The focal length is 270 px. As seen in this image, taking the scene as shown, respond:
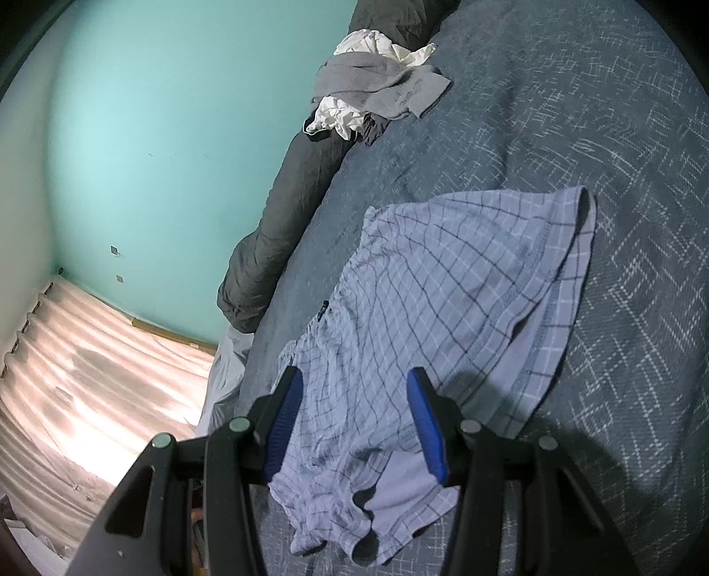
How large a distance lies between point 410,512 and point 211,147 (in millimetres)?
1358

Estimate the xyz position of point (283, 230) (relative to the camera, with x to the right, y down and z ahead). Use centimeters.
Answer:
(-24.5, -25.6, 89.7)

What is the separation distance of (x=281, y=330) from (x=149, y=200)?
1.233 metres

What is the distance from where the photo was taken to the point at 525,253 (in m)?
0.107

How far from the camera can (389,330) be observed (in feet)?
0.627

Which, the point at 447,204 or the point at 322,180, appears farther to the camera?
the point at 322,180

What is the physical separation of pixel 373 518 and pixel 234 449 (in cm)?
13.1

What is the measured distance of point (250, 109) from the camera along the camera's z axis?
850 mm

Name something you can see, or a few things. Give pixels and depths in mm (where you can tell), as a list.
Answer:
- teal wall (155, 133): 854 mm
- long dark pillow roll (284, 221): 877 mm
- shorts (434, 310): 151 mm
- curtain (89, 377)

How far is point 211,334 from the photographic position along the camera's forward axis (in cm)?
191.1

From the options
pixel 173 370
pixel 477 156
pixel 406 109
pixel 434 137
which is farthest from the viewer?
pixel 173 370

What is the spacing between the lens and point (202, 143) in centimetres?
93.8

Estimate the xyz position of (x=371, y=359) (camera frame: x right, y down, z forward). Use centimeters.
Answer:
(1.2, 4.1, 20.5)

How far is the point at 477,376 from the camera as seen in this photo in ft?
0.386

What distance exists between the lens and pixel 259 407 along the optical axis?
0.294 feet

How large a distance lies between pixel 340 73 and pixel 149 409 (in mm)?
2131

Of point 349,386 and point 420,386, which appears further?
point 349,386

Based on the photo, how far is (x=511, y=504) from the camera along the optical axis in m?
0.075
